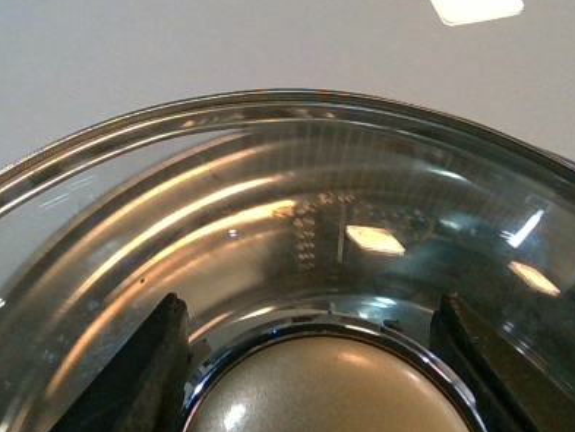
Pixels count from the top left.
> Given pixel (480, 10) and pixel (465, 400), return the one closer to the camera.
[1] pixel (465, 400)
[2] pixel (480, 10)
1
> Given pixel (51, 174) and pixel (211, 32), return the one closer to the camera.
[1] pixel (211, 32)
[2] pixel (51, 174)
2
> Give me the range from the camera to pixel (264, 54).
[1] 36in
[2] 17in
2
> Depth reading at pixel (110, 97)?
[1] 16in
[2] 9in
1
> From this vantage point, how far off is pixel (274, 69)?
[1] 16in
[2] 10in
1
